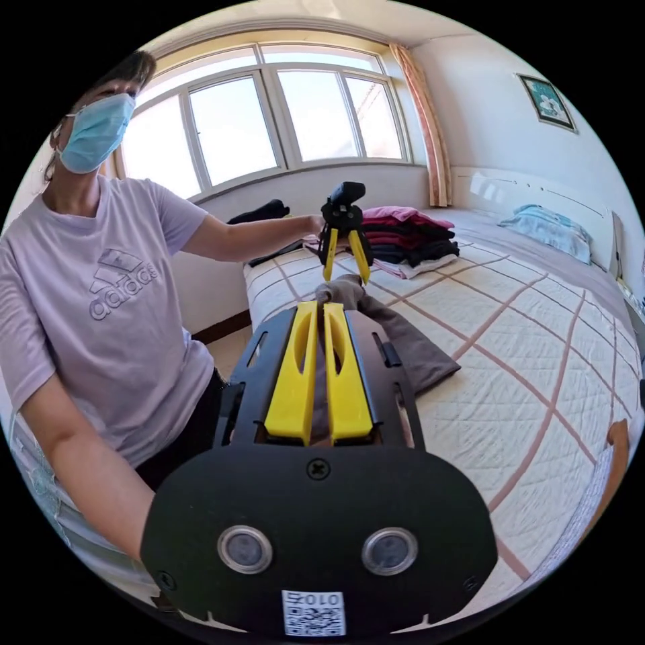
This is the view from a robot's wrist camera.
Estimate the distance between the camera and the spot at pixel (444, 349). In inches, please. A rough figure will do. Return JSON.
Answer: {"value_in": 10}
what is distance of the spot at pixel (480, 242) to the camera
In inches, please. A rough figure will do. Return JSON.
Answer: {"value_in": 24}
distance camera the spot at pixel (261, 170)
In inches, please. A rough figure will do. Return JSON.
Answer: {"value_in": 43}
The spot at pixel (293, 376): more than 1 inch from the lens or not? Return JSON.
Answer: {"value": true}
